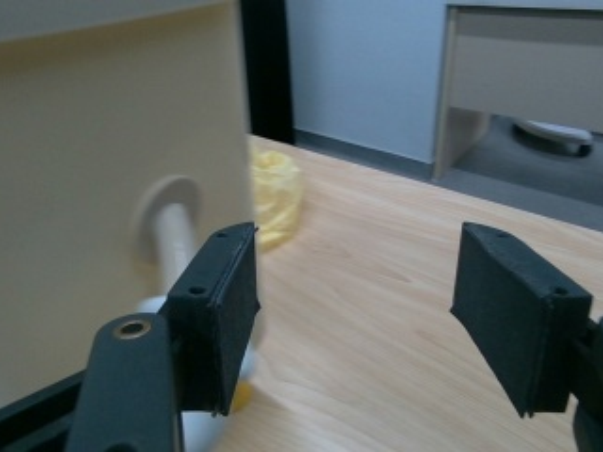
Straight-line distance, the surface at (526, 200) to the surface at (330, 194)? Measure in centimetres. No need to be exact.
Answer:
125 cm
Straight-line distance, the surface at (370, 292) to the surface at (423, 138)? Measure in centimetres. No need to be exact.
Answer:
137 cm
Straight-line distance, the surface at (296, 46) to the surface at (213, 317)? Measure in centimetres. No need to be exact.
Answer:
191 cm
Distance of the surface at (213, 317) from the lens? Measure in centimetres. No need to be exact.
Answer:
7 cm
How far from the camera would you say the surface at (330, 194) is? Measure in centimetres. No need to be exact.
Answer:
55 cm
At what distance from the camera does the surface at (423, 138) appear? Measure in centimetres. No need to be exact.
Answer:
162 cm
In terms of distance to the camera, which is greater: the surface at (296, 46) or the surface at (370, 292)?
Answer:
the surface at (296, 46)
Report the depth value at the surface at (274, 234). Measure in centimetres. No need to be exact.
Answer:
48 cm
